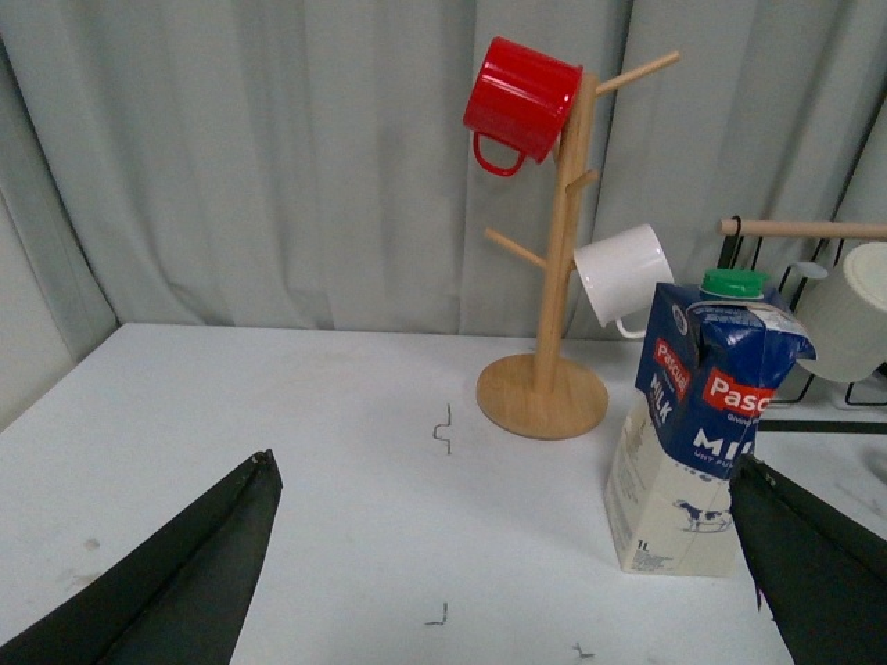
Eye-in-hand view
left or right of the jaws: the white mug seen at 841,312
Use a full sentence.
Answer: In the photo, the white mug seen at 841,312 is found to the right of the gripper.
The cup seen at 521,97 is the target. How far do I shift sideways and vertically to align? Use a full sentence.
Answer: The horizontal and vertical correction to target the cup seen at 521,97 is 4 cm right and 3 cm up.
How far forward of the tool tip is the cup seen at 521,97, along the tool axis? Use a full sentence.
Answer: The forward distance from the fingertips along the gripper's pointing direction to the cup seen at 521,97 is 32 cm.
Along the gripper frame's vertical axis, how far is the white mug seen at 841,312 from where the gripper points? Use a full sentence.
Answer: The up/down move of the end effector in its own frame that lines it up with the white mug seen at 841,312 is 13 cm down.
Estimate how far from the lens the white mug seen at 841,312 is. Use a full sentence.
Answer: The range from the camera to the white mug seen at 841,312 is 43 cm.
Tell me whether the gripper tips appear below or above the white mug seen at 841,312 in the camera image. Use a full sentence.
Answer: In the camera image, the gripper tips are below the white mug seen at 841,312.
